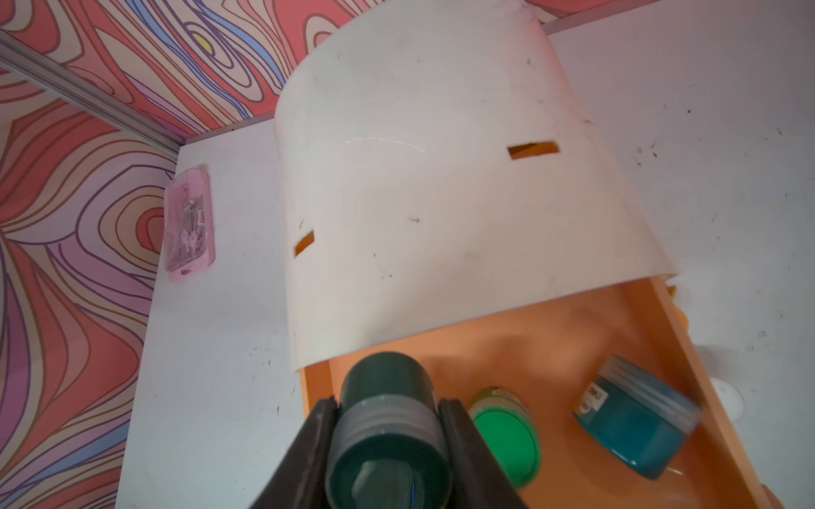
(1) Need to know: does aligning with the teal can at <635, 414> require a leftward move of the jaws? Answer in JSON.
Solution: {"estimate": false}
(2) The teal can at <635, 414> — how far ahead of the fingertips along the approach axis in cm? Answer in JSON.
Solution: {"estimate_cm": 1.6}
